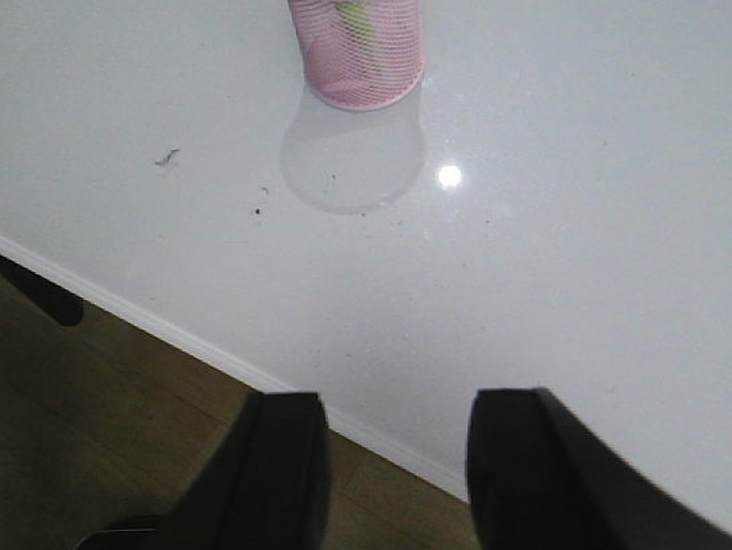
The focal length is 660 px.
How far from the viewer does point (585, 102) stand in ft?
1.389

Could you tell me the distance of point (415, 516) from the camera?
3.389ft

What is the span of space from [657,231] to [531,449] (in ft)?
1.059

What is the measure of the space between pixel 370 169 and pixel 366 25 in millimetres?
87

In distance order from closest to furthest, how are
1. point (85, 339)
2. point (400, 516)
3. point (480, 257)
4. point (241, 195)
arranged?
point (480, 257)
point (241, 195)
point (400, 516)
point (85, 339)

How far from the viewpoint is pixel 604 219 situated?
38.7 cm

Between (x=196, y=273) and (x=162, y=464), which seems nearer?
(x=196, y=273)

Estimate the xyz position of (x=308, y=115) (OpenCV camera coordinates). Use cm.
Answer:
(-3.8, -10.5, 43.8)

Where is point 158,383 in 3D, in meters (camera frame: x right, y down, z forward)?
(-0.356, 0.186, 1.164)

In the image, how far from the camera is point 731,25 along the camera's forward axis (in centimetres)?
43.9

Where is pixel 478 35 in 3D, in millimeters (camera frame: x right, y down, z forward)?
(78, -164, 454)

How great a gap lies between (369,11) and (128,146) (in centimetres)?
18.5

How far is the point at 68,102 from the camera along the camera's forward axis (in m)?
0.459

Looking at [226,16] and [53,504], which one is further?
[53,504]

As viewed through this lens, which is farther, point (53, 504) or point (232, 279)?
point (53, 504)

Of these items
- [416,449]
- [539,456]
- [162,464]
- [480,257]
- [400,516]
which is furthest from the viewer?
[162,464]

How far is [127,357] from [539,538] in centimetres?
119.8

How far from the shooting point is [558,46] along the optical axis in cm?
44.5

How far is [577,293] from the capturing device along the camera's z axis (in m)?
0.368

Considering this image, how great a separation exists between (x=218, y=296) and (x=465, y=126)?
18.7 cm

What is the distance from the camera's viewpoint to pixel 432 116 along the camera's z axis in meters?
0.428

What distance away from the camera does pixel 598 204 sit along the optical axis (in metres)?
0.391

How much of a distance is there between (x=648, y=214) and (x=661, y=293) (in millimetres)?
51
